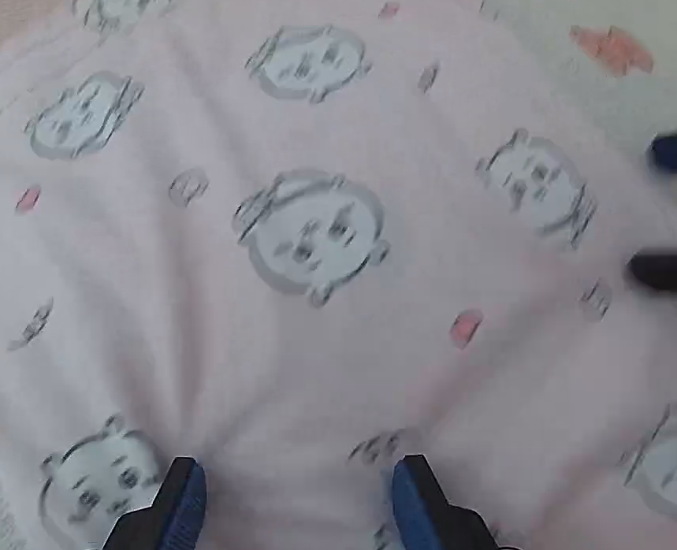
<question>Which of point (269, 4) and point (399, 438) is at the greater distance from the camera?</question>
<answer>point (269, 4)</answer>
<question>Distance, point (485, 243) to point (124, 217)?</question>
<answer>4.7 in</answer>
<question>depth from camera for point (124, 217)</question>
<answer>5.9 in</answer>
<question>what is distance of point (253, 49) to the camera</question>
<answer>7.3 in</answer>
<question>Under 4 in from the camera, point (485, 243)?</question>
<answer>no</answer>
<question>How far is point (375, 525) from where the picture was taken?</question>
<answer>4.7 in</answer>
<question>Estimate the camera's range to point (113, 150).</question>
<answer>6.4 in</answer>
